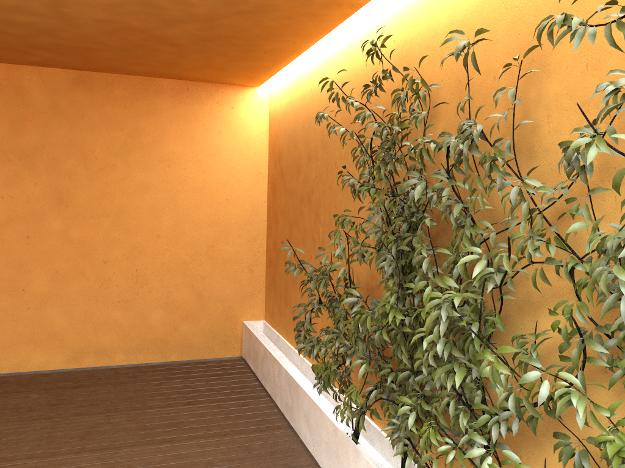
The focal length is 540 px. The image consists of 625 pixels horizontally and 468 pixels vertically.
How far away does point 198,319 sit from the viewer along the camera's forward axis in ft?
19.4

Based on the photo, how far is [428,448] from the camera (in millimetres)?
2196

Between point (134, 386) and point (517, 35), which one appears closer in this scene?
point (517, 35)

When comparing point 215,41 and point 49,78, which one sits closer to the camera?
point 215,41

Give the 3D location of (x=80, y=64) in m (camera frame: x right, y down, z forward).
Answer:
(-2.18, -1.59, 5.07)

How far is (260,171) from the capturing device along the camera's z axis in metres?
6.01

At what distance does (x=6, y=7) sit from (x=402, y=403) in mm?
3461

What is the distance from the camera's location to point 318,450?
3.69 meters

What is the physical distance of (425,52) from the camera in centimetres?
287

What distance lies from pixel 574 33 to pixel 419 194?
82 centimetres

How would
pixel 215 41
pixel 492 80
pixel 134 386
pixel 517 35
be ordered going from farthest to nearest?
pixel 134 386 → pixel 215 41 → pixel 492 80 → pixel 517 35

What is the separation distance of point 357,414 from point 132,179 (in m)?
3.87

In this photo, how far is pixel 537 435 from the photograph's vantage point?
208 cm

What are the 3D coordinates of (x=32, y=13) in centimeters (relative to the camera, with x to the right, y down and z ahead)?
(-188, -148, 362)

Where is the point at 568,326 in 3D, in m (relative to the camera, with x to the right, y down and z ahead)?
(0.92, 0.33, 1.94)

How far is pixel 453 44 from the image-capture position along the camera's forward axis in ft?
8.60

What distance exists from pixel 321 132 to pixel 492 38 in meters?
2.15

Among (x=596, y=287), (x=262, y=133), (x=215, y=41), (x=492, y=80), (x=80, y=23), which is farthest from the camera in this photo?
(x=262, y=133)

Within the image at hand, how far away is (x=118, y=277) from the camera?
561 cm

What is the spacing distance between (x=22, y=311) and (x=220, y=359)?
80.2 inches

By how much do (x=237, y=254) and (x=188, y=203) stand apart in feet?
2.55

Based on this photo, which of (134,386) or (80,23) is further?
(134,386)

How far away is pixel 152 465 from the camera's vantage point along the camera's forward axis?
3.59 metres
